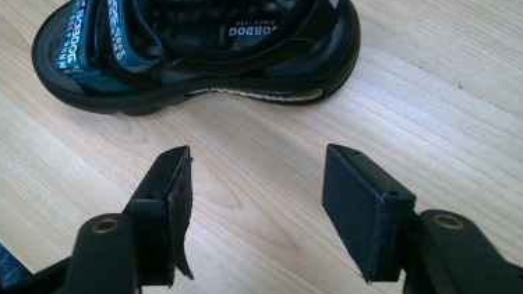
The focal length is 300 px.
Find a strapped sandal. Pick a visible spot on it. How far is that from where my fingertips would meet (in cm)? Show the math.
Where the fingertips would meet: pixel (257, 163), depth: about 11.2 cm
Strapped sandal: pixel (152, 42), depth: about 12.3 cm
Ahead = object depth - fingertip depth = 12.3 - 11.2 = 1.1 cm
Right of the fingertips: about -4.2 cm
Down from the fingertips: about -4.9 cm
Straight-line distance = sqrt(ahead^2 + right^2 + down^2) = sqrt(1.1^2 + (-4.2)^2 + (-4.9)^2) = 6.5 cm
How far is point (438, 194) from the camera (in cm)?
16.9
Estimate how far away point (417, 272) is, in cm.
6.7
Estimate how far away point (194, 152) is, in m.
0.195
